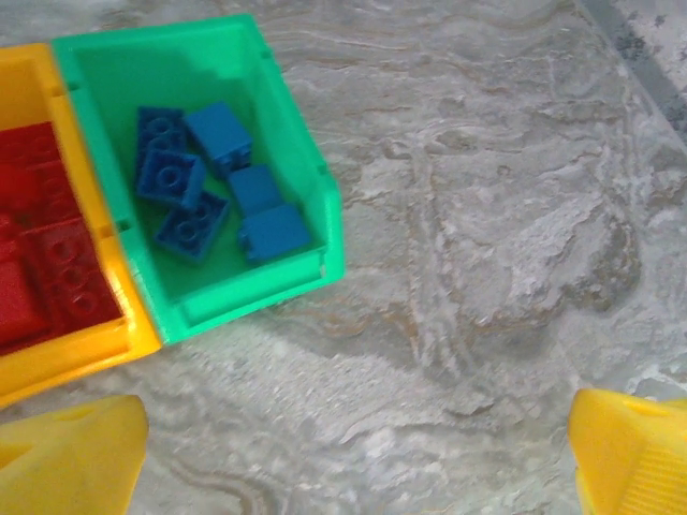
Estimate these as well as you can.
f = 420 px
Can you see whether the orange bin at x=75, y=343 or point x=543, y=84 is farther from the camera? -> point x=543, y=84
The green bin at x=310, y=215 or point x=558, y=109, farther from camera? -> point x=558, y=109
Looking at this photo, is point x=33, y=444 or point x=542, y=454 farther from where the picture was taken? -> point x=542, y=454
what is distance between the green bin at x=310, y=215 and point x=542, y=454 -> 9.7 inches
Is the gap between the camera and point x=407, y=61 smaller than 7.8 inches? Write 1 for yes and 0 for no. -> 0
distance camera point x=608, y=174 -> 16.5 inches
